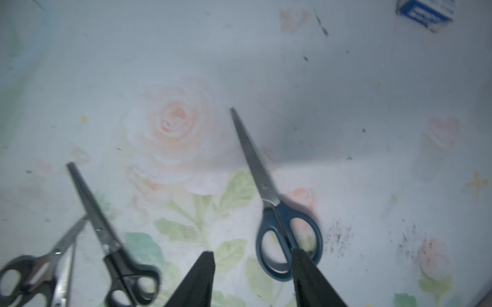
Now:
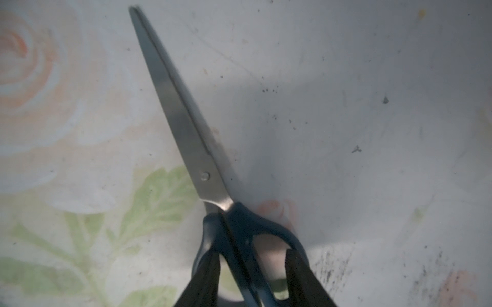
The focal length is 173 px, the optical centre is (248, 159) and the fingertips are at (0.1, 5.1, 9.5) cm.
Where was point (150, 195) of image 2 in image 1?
[236, 185]
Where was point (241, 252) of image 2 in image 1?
[284, 227]
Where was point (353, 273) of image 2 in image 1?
[355, 236]
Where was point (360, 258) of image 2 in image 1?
[358, 227]
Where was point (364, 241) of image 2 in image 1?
[360, 215]
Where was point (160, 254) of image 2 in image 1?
[239, 219]
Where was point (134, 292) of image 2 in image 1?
[224, 242]
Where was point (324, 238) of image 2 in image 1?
[333, 212]
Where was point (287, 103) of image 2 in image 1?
[307, 134]
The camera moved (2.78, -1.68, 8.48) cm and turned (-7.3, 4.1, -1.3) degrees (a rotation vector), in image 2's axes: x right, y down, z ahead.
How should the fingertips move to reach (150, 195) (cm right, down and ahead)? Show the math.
Same point in image 1: (236, 185)
Lens distortion: small
Without the rotation = (236, 185) rotated by (7.3, -4.1, 1.3) degrees = (223, 162)
Parallax in x = 223 - 150 = 73 px
Pixels from centre = 223 - 248 = -25 px
Depth = (focal length * move right - pixels from centre * move ahead) / parallax = (173 * 2.78 - (-25) * 8.48) / 73 = (480.94 - (-212)) / 73 = 692.94 / 73 = 9.5 cm
Right of the camera = (x - centre x) * depth / focal length = (150 - 248) * 9.5 / 173 = -5.4 cm
Down from the camera = (y - centre y) * depth / focal length = (195 - 159) * 9.5 / 173 = 2.0 cm
Offset = (right, down, depth) - fingertips = (-5.4, 2.0, 9.5) - (0.1, 5.1, 9.5) = (-5.5, -3.1, 0.0) cm
Between the fingers? no
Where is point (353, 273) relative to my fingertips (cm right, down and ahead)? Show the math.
Same point in image 1: (355, 236)
Lens distortion: small
Without the rotation = (355, 236) rotated by (7.3, -4.1, 1.3) degrees = (333, 211)
Parallax in y = 211 - 273 = -62 px
Pixels from centre = 211 - 159 = 52 px
Depth = (focal length * move down - pixels from centre * move ahead) / parallax = (173 * (-1.68) - 52 * 8.48) / (-62) = (-290.64 - 440.96) / (-62) = -731.6 / (-62) = 11.8 cm
Right of the camera ~ 7.2 cm
Down from the camera ~ 7.3 cm
Offset = (right, down, depth) - fingertips = (7.2, 7.3, 11.8) - (0.1, 5.1, 9.5) = (7.1, 2.2, 2.3) cm
Between the fingers? no
